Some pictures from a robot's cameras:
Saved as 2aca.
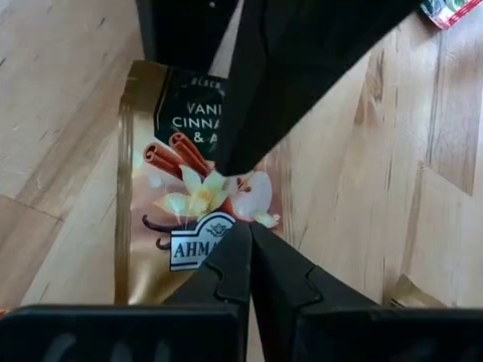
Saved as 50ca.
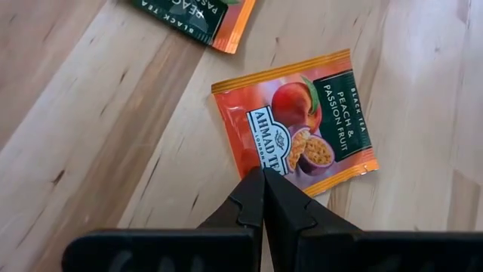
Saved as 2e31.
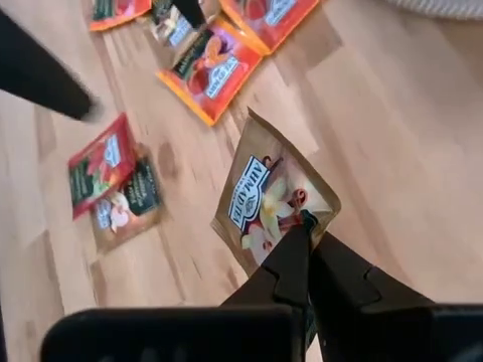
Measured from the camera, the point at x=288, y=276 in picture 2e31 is sixty-nine millimetres away.
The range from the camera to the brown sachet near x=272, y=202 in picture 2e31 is one hundred twenty-five millimetres.
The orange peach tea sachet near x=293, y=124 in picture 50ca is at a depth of ninety-nine millimetres.
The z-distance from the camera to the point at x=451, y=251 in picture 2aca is one hundred thirty-nine millimetres.
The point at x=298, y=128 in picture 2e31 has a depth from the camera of two hundred two millimetres.
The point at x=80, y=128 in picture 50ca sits seventy-one millimetres from the camera.
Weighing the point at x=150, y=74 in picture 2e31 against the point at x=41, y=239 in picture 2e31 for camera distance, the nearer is the point at x=150, y=74 in picture 2e31.
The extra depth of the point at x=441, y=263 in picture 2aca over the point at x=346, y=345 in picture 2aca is ninety-one millimetres.
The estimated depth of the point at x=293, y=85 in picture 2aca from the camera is sixty-five millimetres.
